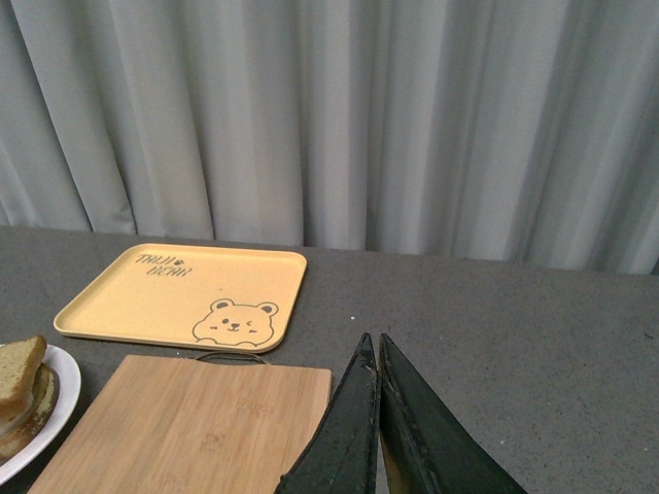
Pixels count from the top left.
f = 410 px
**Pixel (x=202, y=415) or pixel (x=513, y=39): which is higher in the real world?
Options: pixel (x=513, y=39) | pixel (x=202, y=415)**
pixel (x=513, y=39)

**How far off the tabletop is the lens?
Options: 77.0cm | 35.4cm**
35.4cm

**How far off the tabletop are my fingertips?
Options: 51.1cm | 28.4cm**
28.4cm

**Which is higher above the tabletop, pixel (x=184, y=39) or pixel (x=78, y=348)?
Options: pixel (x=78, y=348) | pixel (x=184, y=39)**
pixel (x=184, y=39)

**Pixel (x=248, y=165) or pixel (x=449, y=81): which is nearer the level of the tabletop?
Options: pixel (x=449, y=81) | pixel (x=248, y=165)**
pixel (x=248, y=165)

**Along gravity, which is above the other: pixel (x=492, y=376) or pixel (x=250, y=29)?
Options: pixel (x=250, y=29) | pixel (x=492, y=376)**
pixel (x=250, y=29)

